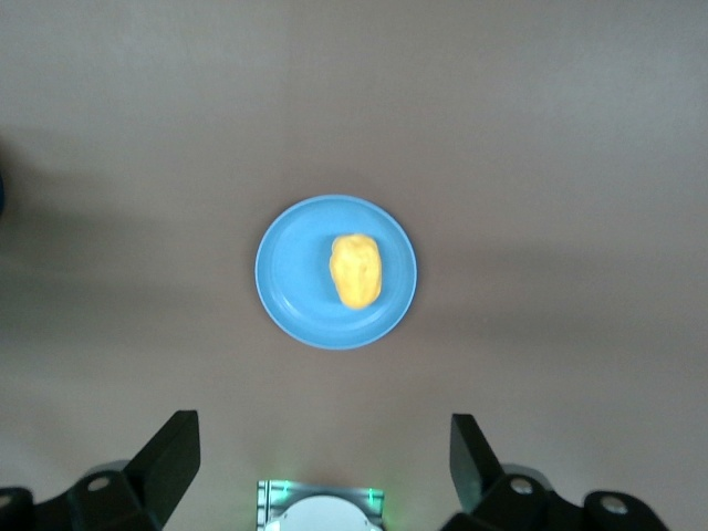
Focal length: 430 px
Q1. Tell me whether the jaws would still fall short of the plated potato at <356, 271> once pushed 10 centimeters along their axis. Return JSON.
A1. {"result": true}

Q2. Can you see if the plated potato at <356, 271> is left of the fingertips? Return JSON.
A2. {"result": false}

